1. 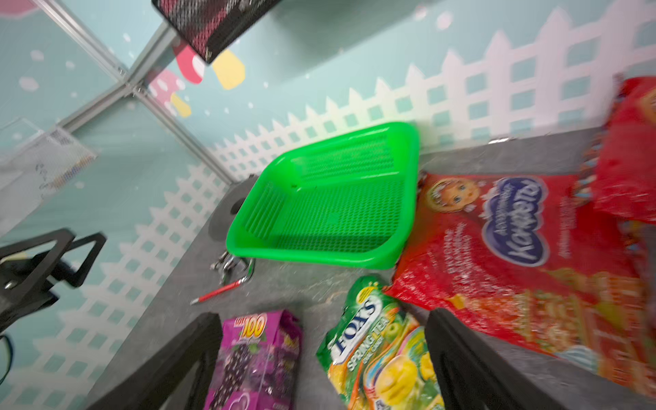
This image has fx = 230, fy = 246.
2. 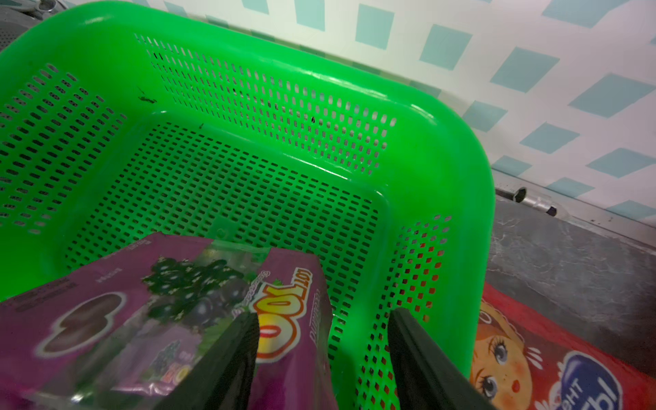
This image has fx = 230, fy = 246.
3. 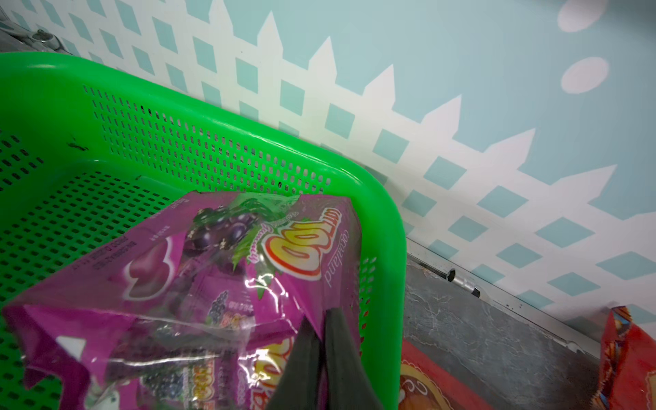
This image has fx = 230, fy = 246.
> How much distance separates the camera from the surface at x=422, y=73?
19 cm
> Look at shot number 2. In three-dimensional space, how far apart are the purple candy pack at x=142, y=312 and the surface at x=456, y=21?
27 cm
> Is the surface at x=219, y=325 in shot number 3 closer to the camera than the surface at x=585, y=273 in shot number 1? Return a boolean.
true
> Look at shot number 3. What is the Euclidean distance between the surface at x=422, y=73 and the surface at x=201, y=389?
25 cm
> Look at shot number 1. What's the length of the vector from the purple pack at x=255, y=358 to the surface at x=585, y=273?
39 cm
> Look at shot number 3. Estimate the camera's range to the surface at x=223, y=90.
30 cm
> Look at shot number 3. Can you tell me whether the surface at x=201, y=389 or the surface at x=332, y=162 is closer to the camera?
the surface at x=201, y=389
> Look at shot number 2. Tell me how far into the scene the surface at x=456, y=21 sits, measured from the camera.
17 cm
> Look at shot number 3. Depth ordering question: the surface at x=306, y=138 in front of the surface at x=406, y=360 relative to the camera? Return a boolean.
false
